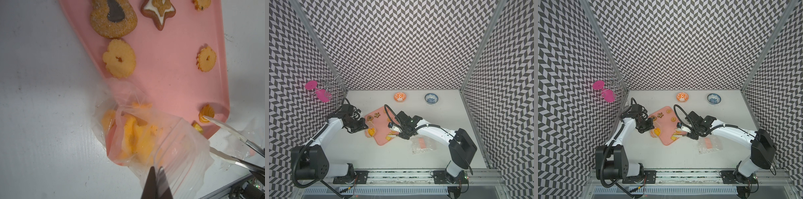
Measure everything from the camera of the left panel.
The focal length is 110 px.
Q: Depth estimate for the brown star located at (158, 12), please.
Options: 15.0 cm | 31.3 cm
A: 15.0 cm
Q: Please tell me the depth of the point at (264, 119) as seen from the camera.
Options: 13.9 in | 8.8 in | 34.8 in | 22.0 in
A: 13.9 in
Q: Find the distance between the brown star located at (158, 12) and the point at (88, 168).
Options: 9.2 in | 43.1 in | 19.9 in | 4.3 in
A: 9.2 in
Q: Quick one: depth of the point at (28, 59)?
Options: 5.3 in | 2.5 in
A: 5.3 in
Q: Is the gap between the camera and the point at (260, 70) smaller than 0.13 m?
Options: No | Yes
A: No
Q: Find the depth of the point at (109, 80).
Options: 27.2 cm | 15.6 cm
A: 15.6 cm
